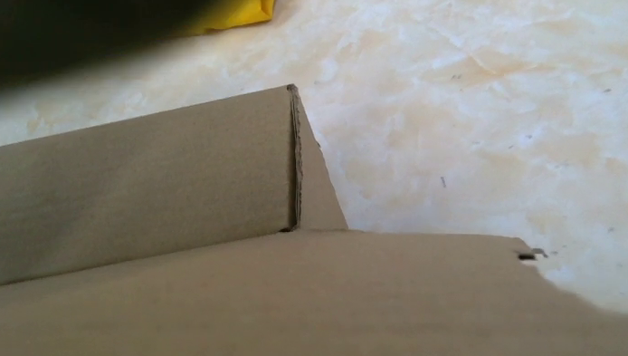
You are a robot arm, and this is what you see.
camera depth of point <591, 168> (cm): 19.6
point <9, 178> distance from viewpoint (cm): 13.1
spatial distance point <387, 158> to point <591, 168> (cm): 10.9
